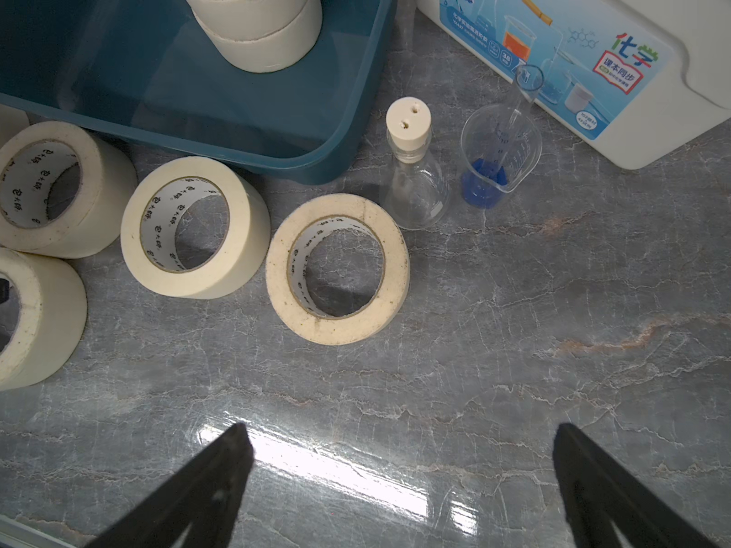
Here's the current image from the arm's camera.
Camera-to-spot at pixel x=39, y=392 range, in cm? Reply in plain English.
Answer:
The spot at pixel x=39, y=392 appears at a camera distance of 32.6 centimeters.
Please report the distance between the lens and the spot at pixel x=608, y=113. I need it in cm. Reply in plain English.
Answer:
From the viewpoint of this photo, the spot at pixel x=608, y=113 is 21.9 centimeters away.
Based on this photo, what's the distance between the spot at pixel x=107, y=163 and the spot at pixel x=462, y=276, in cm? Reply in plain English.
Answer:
The vector from the spot at pixel x=107, y=163 to the spot at pixel x=462, y=276 has a length of 34.4 centimeters.
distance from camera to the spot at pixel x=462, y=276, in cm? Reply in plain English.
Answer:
The range from the camera to the spot at pixel x=462, y=276 is 27.0 centimeters.
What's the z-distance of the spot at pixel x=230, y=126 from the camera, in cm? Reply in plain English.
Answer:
Relative to the camera, the spot at pixel x=230, y=126 sits at a depth of 32.8 centimeters.
